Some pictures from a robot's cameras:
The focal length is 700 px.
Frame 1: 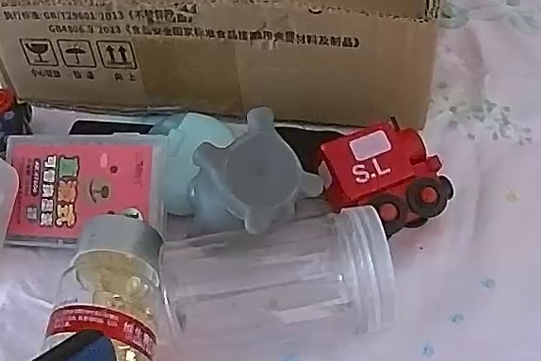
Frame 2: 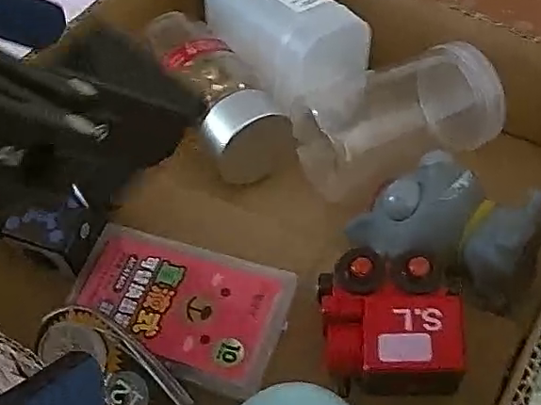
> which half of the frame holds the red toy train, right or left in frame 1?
Right
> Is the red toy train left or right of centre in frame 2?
Right
